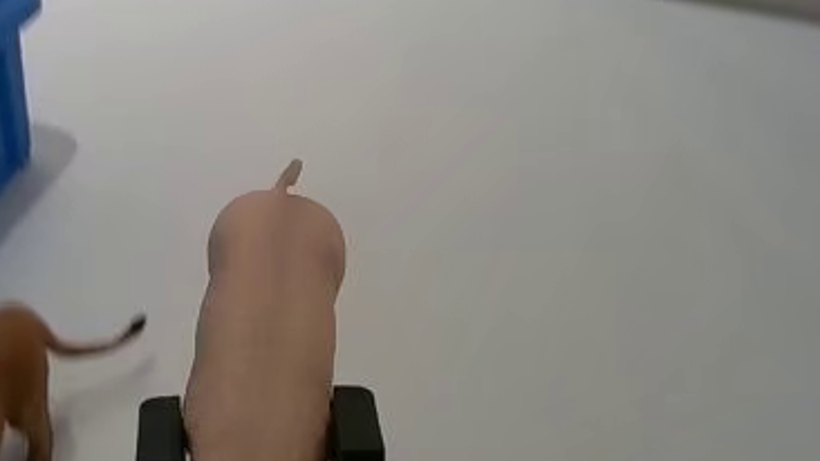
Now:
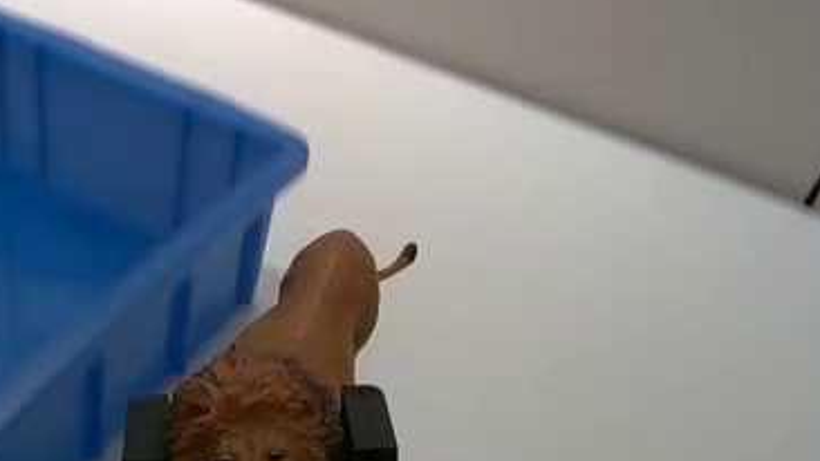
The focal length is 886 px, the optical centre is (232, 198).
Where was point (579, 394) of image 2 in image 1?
[364, 180]
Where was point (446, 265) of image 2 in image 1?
[229, 91]
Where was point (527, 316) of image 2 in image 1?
[311, 122]
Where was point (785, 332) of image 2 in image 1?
[557, 88]
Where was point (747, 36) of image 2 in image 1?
out of view
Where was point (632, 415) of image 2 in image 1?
[416, 187]
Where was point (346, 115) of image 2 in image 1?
out of view
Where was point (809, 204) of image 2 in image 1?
out of view
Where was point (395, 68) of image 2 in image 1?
out of view
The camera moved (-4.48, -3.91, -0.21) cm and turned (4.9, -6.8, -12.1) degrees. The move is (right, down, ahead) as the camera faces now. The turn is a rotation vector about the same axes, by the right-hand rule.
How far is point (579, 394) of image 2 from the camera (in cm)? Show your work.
Same point in image 1: (364, 180)
Lens distortion: small
With the camera's turn undone = (364, 180) rotated by (-4.9, 6.8, 12.1) degrees = (467, 296)
Shift in x = 467 - 579 = -112 px
Pixels from centre = 467 - 232 = 235 px
Depth = (focal length × move right - pixels from centre × move ahead) / shift = (886 × (-4.48) - 235 × (-0.21)) / (-112) = (-3969.28 - (-49.35)) / (-112) = -3919.93 / (-112) = 35.0 cm
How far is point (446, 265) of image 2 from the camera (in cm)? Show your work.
Same point in image 1: (229, 91)
Lens distortion: small
With the camera's turn undone = (229, 91) rotated by (-4.9, 6.8, 12.1) degrees = (348, 179)
Shift in x = 348 - 446 = -98 px
Pixels from centre = 348 - 232 = 116 px
Depth = (focal length × move right - pixels from centre × move ahead) / shift = (886 × (-4.48) - 116 × (-0.21)) / (-98) = (-3969.28 - (-24.36)) / (-98) = -3944.92 / (-98) = 40.3 cm
